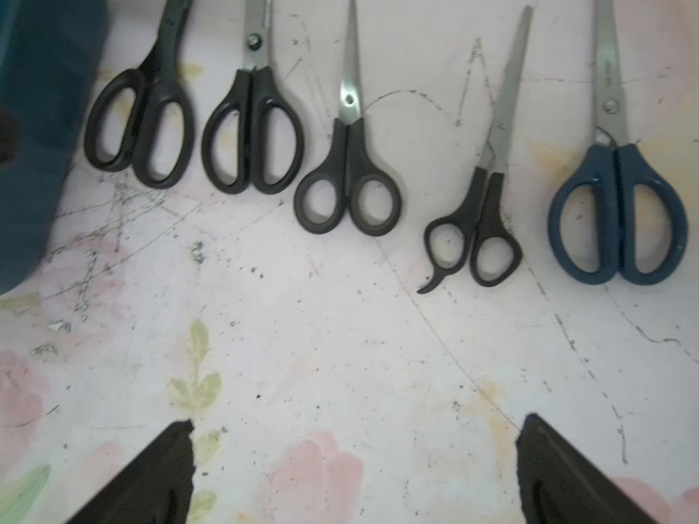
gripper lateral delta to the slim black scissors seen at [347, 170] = left by 4 mm
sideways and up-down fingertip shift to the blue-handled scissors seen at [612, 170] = right by 139 mm; up by 28 mm
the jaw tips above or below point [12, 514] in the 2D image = above
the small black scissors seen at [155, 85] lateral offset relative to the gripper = left by 129 mm
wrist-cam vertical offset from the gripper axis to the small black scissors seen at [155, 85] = up by 61 mm
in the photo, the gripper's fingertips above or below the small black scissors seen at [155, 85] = below
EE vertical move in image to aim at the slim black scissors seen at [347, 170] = up
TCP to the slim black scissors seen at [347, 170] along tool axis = 153 mm
